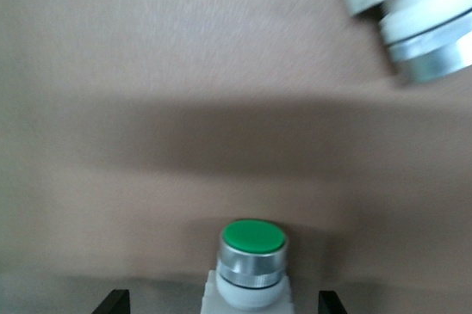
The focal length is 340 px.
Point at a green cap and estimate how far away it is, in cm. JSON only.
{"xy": [249, 236], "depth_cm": 13.1}
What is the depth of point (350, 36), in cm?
12.1
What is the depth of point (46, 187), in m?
0.139
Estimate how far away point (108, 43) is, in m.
0.122
